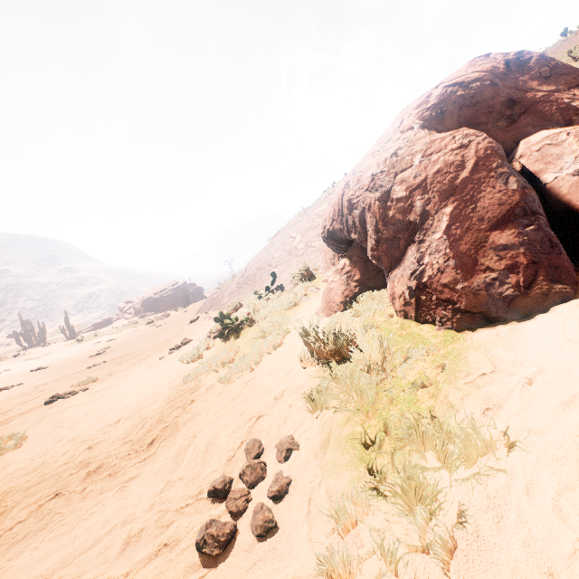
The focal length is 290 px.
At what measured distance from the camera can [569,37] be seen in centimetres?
1120

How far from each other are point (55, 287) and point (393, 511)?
326ft

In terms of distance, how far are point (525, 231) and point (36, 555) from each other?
4.22 m

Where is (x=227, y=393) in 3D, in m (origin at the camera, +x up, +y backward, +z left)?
(-1.21, -3.39, 0.73)

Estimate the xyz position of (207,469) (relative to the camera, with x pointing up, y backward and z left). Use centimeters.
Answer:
(-137, -221, 62)

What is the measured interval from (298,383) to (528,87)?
413 centimetres

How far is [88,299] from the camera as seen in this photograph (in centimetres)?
7481

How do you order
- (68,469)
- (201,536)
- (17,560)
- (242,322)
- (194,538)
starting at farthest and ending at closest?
(242,322), (68,469), (17,560), (194,538), (201,536)

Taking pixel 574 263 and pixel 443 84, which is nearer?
pixel 574 263

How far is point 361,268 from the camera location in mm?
4023

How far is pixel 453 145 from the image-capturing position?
106 inches

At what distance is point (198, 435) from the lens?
2.76 meters

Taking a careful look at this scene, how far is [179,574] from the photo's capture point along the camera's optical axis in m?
1.48

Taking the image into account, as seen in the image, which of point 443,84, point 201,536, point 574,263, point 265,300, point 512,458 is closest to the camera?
point 512,458

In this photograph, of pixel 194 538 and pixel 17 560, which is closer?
pixel 194 538

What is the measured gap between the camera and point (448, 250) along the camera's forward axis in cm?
242

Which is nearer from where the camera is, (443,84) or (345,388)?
(345,388)

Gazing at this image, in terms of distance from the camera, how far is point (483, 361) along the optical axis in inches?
76.9

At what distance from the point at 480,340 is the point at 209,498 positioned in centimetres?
221

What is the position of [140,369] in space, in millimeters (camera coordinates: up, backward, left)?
(-1872, -6770, 3480)

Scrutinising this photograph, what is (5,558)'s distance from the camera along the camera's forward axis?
203 cm

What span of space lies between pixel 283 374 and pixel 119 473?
1.74 m

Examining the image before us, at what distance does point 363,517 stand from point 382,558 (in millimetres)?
206
